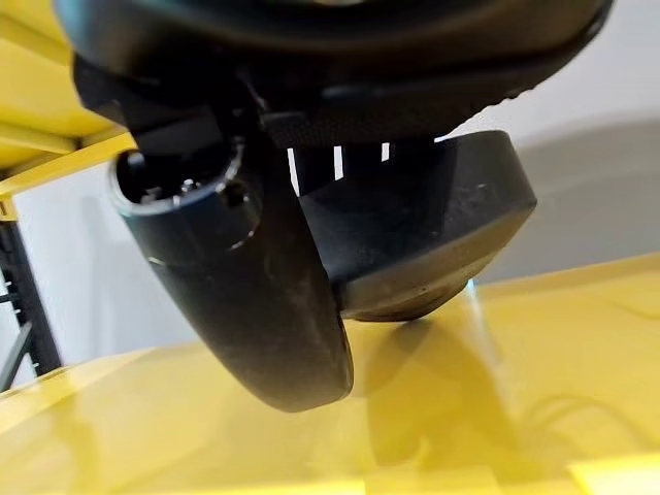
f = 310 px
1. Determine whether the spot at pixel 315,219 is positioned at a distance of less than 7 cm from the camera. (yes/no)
no
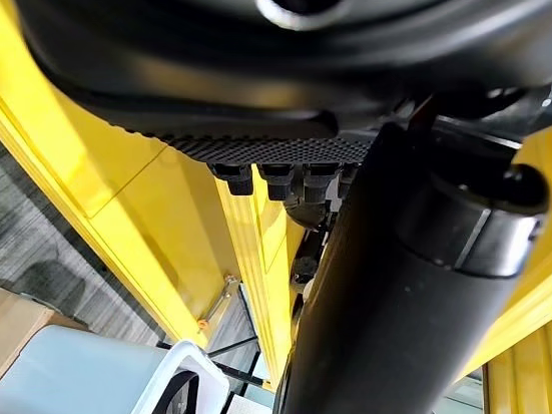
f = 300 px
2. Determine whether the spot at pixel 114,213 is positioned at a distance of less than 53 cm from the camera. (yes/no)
no
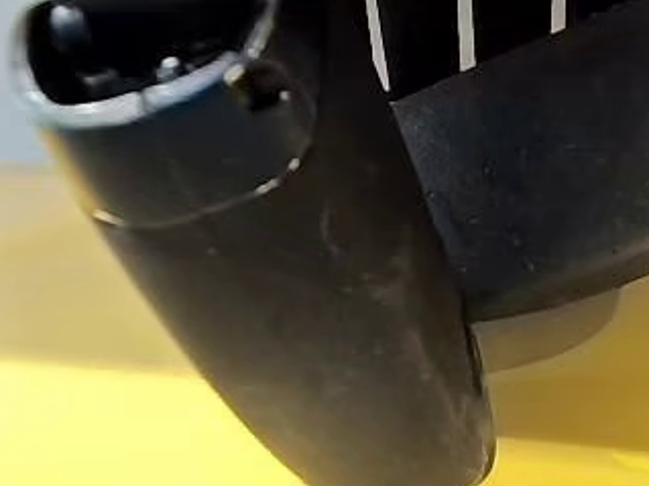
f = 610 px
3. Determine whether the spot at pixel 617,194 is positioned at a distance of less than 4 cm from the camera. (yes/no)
no
